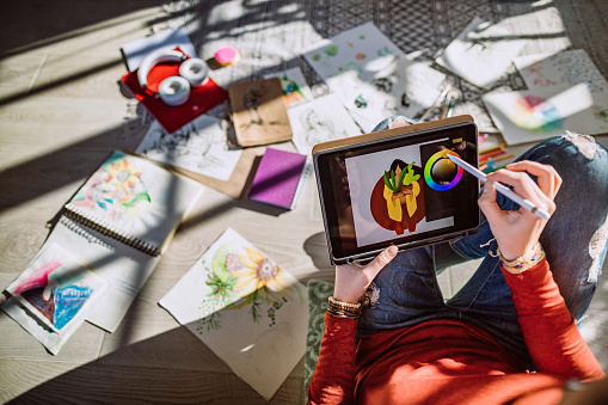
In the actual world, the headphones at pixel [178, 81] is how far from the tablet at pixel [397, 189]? roughly 65.5 cm
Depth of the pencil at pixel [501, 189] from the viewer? roughly 68.5 cm
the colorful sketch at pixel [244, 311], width roughly 22.4 cm
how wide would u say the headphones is roughly 17.1 cm
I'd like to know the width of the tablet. roughly 25.2 cm
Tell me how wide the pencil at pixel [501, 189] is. roughly 0.9 cm
